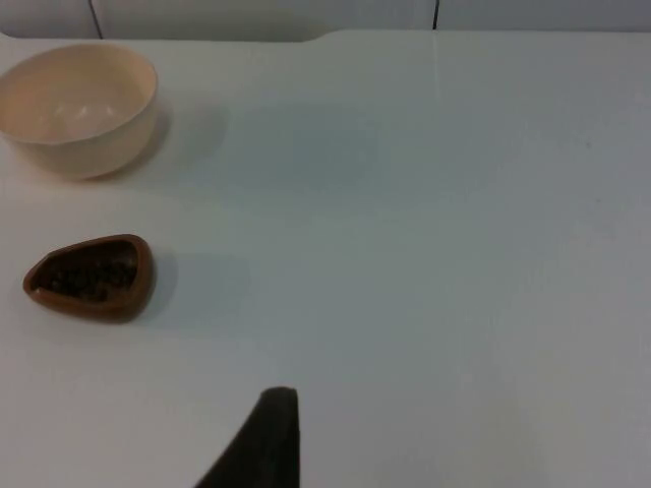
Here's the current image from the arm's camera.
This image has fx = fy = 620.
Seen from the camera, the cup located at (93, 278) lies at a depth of 47.5 centimeters.
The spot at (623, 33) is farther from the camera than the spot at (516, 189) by 16.4 centimeters.
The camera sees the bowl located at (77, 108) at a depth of 60.2 centimeters.
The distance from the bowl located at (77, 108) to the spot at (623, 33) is 59.8 centimeters.
